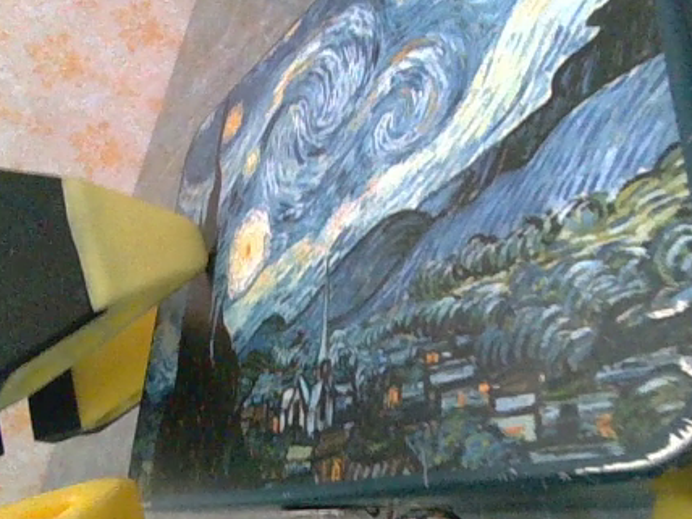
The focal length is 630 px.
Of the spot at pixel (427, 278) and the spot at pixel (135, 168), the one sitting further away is the spot at pixel (135, 168).
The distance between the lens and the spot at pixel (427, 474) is 0.088 m.
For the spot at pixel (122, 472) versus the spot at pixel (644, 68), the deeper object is the spot at pixel (122, 472).
